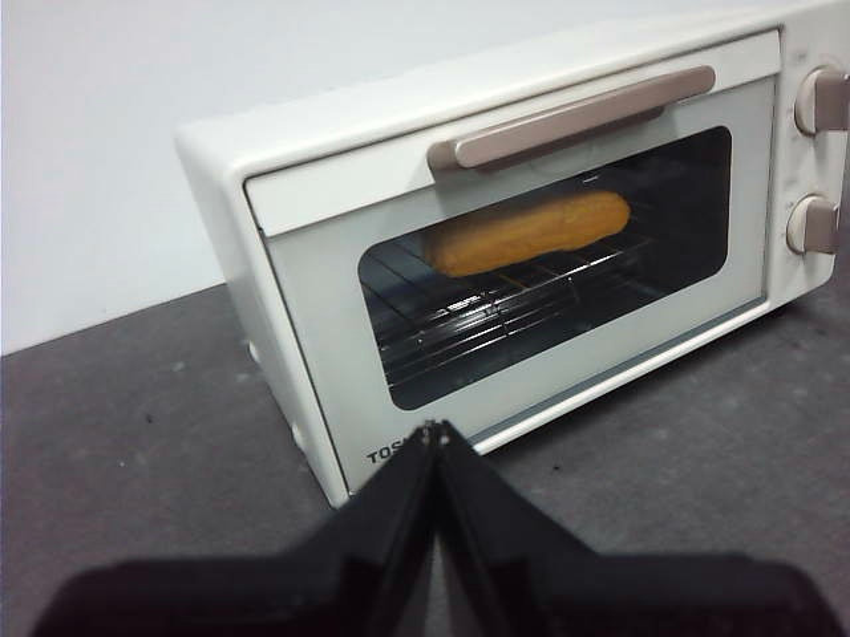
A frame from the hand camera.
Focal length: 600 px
Which do the jaws come closer to, the beige handle or the corn?
A) the corn
B) the beige handle
B
